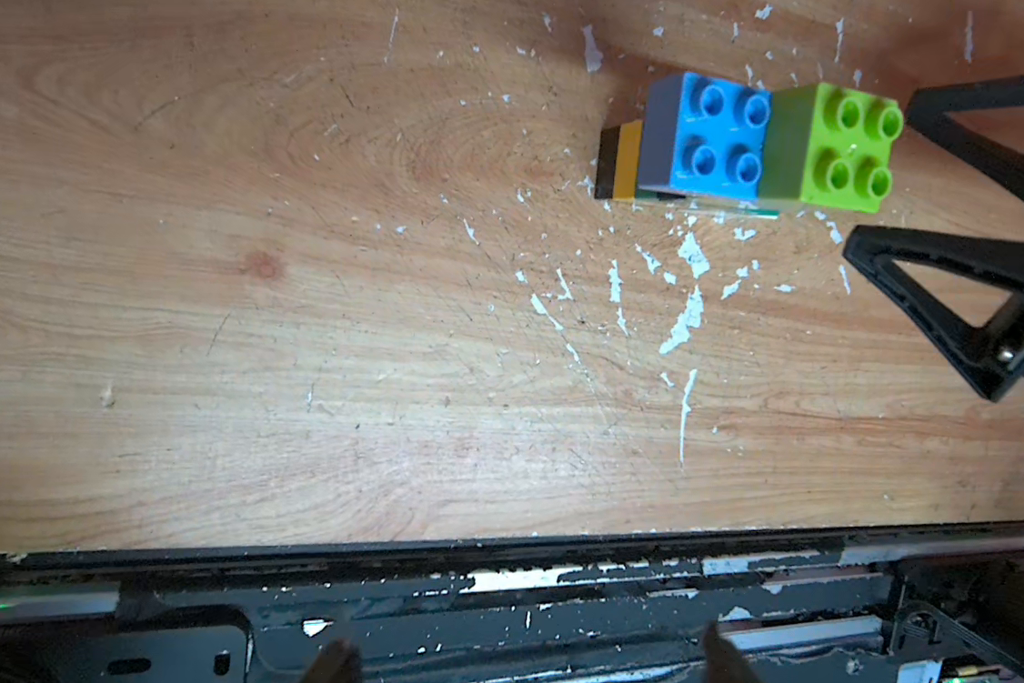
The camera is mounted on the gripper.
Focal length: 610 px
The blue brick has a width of 1.4 inches.
